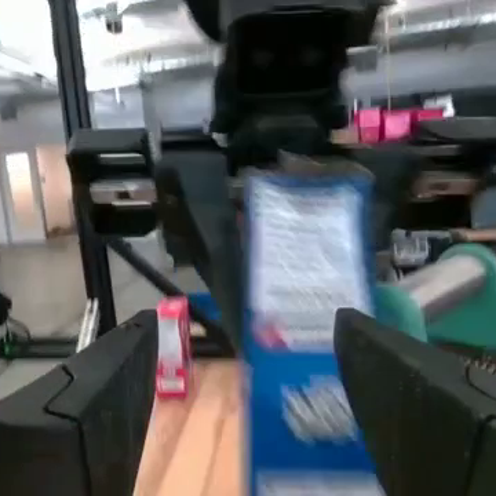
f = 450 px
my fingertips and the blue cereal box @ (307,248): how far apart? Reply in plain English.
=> Right now, the blue cereal box is 45 millimetres from the gripper tips.
